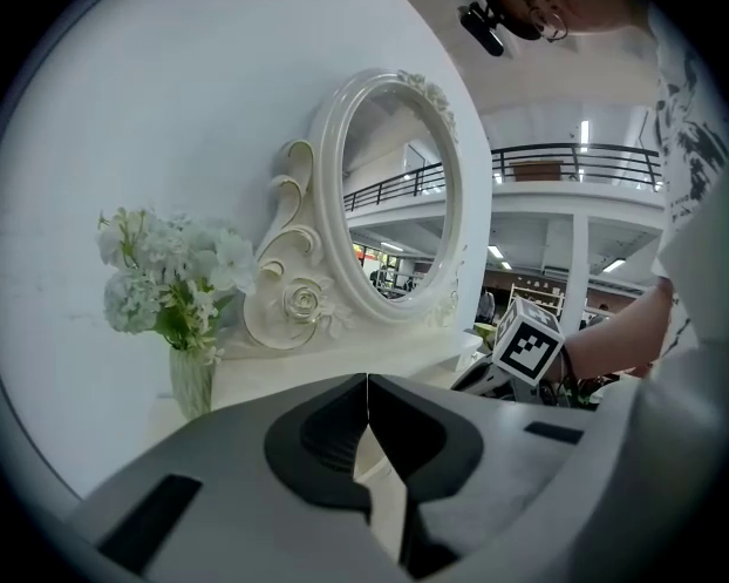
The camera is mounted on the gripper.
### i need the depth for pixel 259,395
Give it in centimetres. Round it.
about 17 centimetres

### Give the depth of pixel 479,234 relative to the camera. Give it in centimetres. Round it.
about 84 centimetres

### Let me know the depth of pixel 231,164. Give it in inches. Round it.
about 8 inches

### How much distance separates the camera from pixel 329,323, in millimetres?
about 306 millimetres

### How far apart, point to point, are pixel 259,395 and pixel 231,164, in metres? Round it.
about 0.32 metres

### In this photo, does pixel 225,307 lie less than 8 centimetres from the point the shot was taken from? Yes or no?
no

